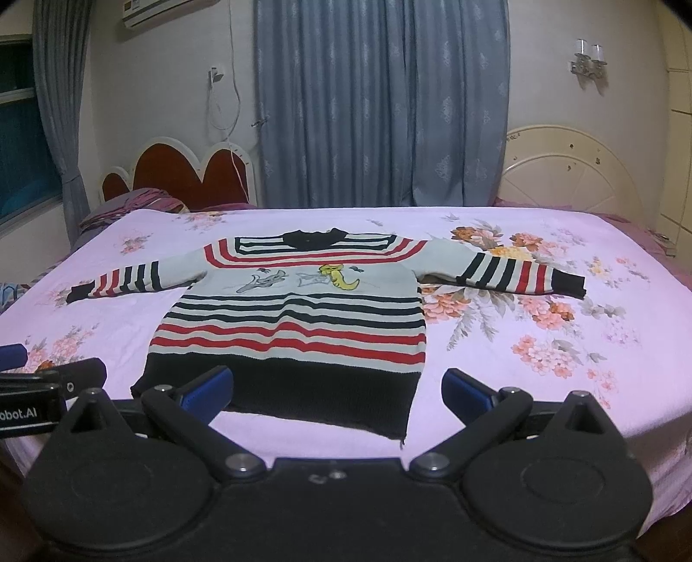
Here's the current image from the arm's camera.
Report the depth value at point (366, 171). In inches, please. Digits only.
71.6
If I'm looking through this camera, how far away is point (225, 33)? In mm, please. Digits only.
1433
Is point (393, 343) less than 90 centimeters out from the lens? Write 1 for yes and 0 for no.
1
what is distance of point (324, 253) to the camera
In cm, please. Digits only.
68.5
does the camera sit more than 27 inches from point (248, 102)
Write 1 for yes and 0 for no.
1
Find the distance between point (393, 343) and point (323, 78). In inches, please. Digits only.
68.4
